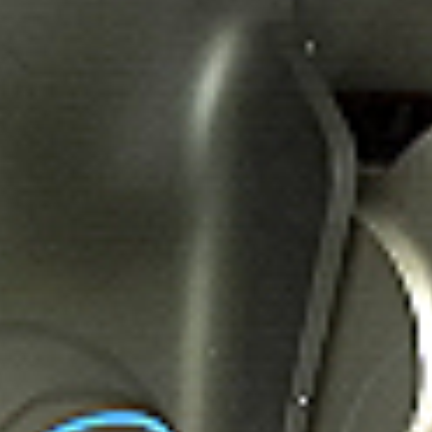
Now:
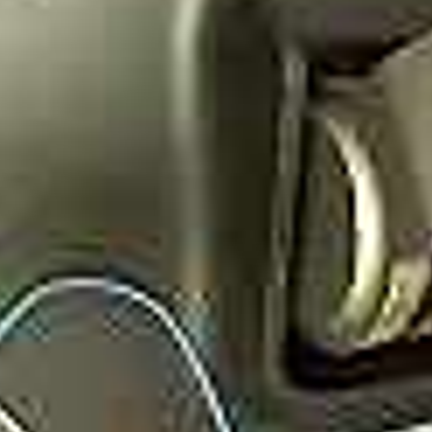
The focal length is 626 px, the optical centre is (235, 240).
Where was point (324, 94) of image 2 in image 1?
[372, 188]
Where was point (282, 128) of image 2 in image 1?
[324, 240]
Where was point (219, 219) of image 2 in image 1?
[231, 328]
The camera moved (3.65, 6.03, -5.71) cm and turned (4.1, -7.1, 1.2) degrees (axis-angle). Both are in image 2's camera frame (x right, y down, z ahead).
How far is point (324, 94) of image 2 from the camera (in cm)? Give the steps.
In image 1: (372, 188)
Lens distortion: small
Without the rotation = (372, 188) rotated by (-4.1, 7.1, -1.2) degrees = (455, 228)
Shift in y = 228 − 94 = 134 px
Pixels from centre = 228 − 240 = -12 px
Depth = (focal length × move down − pixels from centre × move ahead) ÷ shift = (626 × 6.03 − (-12) × (-5.71)) ÷ 134 = (3774.78 − 68.52) ÷ 134 = 3706.26 ÷ 134 = 27.7 cm
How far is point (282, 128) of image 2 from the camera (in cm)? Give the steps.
In image 1: (324, 240)
Lens distortion: small
Without the rotation = (324, 240) rotated by (-4.1, 7.1, -1.2) degrees = (406, 283)
Shift in y = 283 − 128 = 155 px
Pixels from centre = 283 − 240 = 43 px
Depth = (focal length × move down − pixels from centre × move ahead) ÷ shift = (626 × 6.03 − 43 × (-5.71)) ÷ 155 = (3774.78 − (-245.53)) ÷ 155 = 4020.31 ÷ 155 = 25.9 cm
